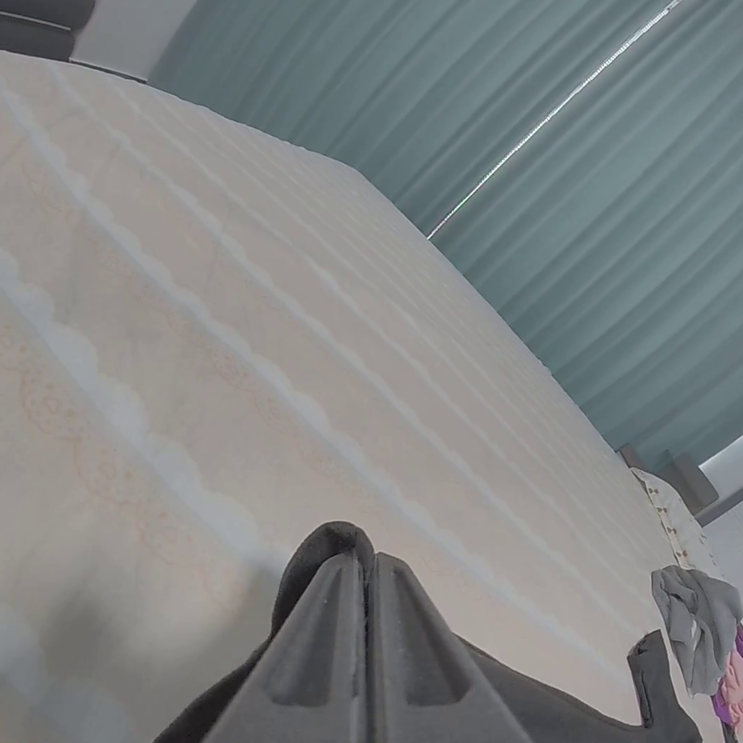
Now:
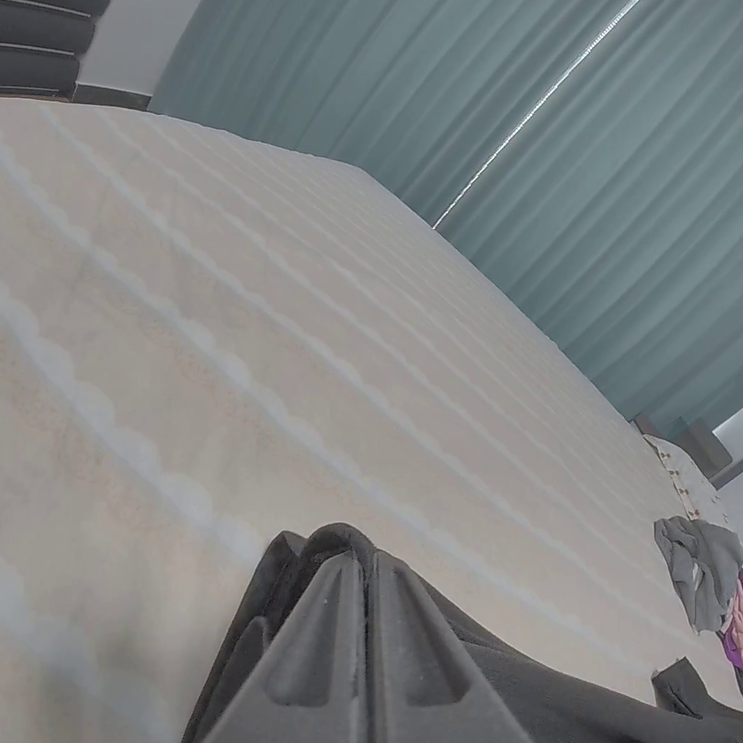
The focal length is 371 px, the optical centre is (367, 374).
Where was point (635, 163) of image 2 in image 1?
[640, 188]
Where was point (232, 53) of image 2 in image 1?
[233, 41]
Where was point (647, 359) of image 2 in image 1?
[637, 389]
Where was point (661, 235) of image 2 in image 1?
[661, 264]
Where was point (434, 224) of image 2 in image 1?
[428, 234]
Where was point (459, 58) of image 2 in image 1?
[467, 65]
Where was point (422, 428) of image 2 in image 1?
[410, 492]
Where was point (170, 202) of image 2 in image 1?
[103, 165]
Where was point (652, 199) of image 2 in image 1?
[655, 226]
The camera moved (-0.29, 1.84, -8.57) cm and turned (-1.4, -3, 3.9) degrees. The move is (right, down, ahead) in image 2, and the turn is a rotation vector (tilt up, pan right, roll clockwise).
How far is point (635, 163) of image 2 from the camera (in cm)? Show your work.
In image 1: (640, 188)
Lens distortion: too large to triangulate
Estimated depth ≈ 115.0 cm
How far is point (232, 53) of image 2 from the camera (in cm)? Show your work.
In image 1: (233, 41)
Lens distortion: too large to triangulate
Estimated depth ≈ 142.1 cm
